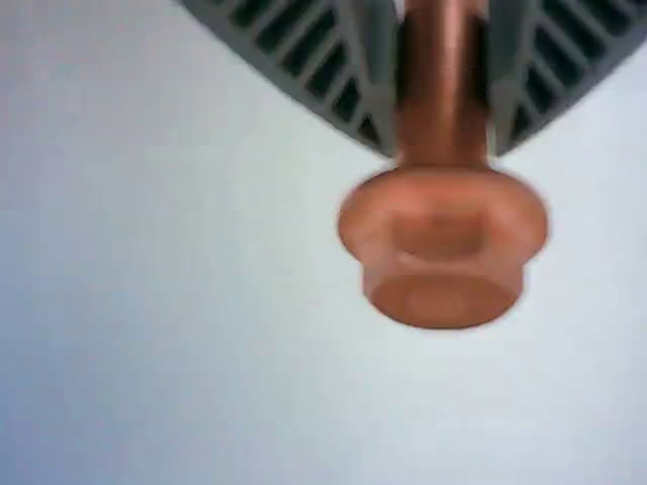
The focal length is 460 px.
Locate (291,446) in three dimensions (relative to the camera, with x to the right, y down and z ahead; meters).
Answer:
(-0.018, 0.117, 0.264)

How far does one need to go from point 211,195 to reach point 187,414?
126 millimetres

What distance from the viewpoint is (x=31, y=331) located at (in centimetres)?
25.5

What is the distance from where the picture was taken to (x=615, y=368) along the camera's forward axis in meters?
0.258

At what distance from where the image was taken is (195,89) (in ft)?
0.786

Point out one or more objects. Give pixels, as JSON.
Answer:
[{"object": "copper-coloured flanged bolt", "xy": [440, 244]}]

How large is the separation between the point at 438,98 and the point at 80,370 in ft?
0.834

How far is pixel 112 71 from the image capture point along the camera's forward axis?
237 mm

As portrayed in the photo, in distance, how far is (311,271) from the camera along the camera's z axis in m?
0.251

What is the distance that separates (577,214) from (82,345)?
28.1cm

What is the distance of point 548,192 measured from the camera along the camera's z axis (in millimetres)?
246

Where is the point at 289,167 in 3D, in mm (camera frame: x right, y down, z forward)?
(-18, -40, 244)

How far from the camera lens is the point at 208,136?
243mm

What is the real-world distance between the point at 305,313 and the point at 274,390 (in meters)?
0.048

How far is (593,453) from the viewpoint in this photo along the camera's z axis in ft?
0.866
